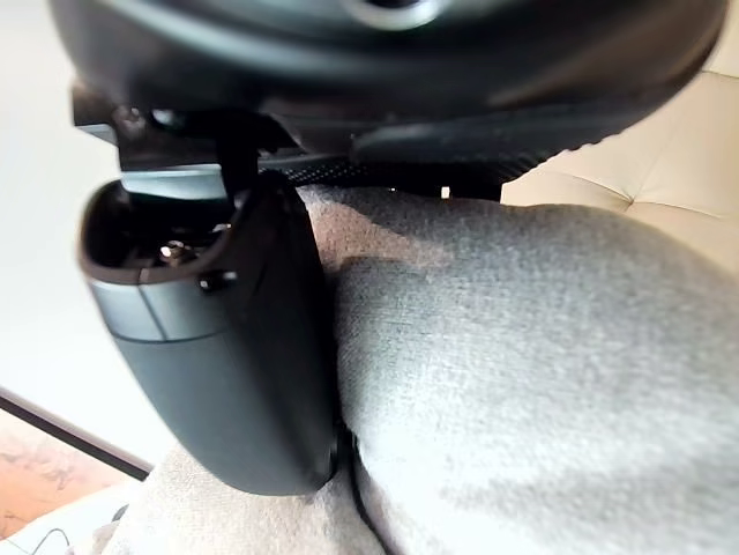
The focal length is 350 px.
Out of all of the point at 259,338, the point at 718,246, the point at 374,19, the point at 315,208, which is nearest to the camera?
the point at 374,19

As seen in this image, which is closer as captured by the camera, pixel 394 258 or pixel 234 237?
pixel 234 237

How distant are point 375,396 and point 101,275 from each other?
0.174ft

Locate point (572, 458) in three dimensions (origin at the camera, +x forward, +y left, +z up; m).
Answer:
(0.059, -0.033, -0.030)

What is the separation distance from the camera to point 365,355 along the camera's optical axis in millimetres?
75

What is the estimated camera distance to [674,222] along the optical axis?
1.529ft

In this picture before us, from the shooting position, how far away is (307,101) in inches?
1.86

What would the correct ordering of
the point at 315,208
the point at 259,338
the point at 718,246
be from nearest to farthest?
1. the point at 259,338
2. the point at 315,208
3. the point at 718,246

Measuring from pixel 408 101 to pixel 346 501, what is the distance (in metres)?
0.092

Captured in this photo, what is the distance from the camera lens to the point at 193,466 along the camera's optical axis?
10.4cm

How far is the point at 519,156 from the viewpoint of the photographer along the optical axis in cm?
6.4

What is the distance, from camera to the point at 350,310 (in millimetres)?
76

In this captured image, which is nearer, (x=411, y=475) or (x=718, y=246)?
(x=411, y=475)

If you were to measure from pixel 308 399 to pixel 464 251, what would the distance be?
4.5 centimetres

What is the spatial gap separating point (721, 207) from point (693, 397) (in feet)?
1.868

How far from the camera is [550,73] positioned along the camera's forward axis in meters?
0.044

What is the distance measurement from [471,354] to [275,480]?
0.054 m

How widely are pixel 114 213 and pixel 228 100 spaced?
1.29 inches

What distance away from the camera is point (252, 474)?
0.256 feet

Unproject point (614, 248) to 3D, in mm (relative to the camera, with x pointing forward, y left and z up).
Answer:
(65, -44, 7)

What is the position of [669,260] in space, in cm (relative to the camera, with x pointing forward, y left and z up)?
(6.2, -5.2, 0.4)

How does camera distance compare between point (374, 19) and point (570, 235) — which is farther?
point (570, 235)

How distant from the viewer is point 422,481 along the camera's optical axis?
70 mm
